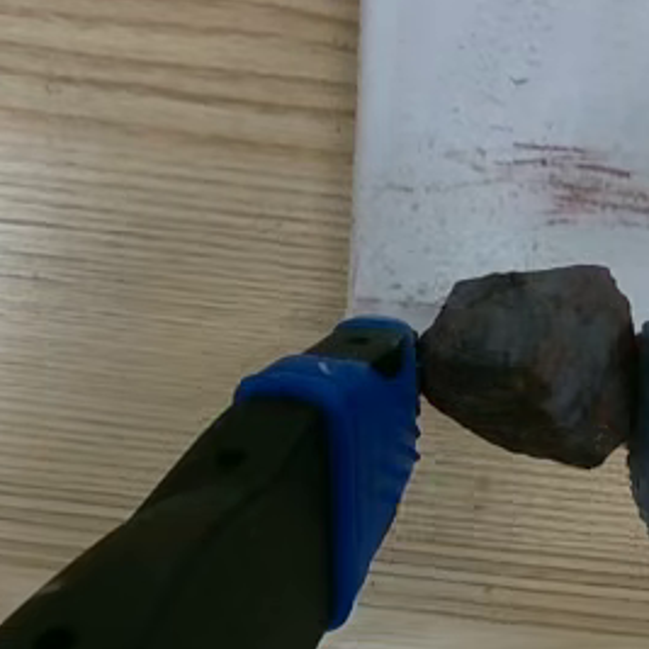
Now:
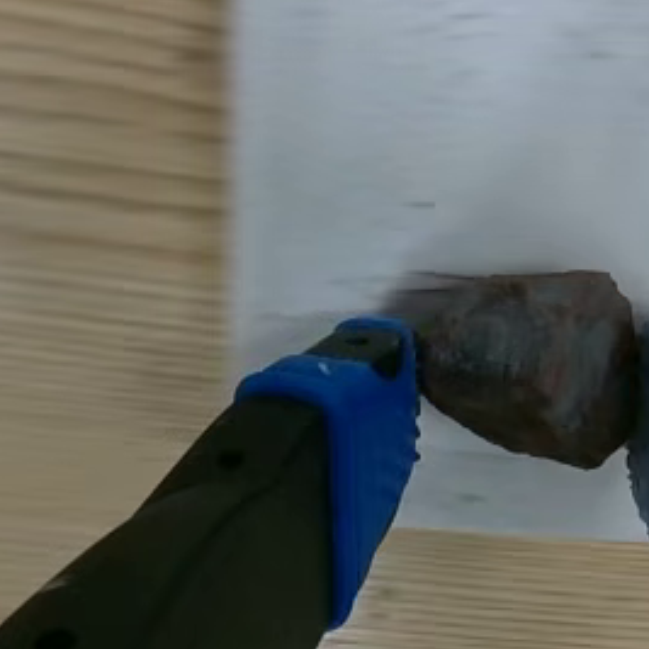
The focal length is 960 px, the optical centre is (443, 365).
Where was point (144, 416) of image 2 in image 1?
[274, 305]
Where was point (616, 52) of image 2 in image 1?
out of view
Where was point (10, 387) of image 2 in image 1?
[162, 279]
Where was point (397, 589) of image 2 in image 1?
[493, 479]
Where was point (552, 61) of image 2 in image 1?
out of view
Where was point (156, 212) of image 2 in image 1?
[292, 114]
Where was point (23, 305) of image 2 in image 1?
[177, 201]
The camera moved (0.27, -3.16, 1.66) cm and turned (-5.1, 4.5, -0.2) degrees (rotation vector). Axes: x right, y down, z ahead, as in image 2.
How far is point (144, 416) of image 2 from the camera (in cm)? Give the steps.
Match in image 1: (274, 305)
Lens distortion: small
Corrected for the turn = (274, 305) rotated by (5.1, -4.5, 0.2) degrees = (193, 216)
Parallax in y = 216 - 416 = -200 px
Pixels from centre = 216 - 365 = -149 px
Depth = (focal length * move down - pixels from centre * move ahead) / parallax = (960 * (-3.16) - (-149) * 1.66) / (-200) = (-3033.6 - (-247.34)) / (-200) = -2786.26 / (-200) = 13.9 cm
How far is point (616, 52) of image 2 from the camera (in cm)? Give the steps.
Match in image 1: out of view, so can't triangulate
Depth by eye ≈ 10.7 cm
